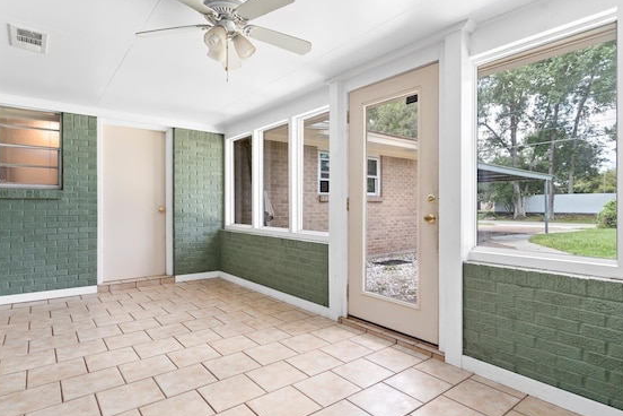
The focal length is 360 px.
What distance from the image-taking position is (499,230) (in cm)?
250

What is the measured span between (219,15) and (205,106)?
2.58m

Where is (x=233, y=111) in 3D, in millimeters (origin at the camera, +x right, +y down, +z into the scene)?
(-1047, -1283, 4845)

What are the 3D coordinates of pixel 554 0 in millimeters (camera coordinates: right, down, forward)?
(1438, -1222, 2151)

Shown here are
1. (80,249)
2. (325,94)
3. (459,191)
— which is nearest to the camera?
(459,191)

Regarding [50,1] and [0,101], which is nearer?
[50,1]

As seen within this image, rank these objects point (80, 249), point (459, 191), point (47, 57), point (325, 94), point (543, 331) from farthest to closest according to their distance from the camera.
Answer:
point (80, 249) > point (325, 94) > point (47, 57) > point (459, 191) > point (543, 331)

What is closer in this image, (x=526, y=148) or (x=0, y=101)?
(x=526, y=148)

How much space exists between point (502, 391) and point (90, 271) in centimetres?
472

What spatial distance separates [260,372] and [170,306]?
79.5 inches

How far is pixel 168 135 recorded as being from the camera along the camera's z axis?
17.6ft

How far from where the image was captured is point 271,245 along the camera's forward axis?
14.9 feet

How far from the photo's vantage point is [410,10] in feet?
7.78

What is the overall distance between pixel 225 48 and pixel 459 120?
5.47 feet

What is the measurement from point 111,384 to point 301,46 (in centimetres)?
251

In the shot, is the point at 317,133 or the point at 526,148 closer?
the point at 526,148

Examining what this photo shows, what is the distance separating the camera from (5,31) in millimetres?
2628

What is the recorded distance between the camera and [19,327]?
335cm

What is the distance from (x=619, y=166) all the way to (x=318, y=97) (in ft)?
8.98

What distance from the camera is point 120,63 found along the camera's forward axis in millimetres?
3227

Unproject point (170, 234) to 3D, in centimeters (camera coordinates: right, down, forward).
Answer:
(-208, 40, 533)

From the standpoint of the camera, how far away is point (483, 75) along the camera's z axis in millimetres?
2611

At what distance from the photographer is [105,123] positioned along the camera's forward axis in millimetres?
4898
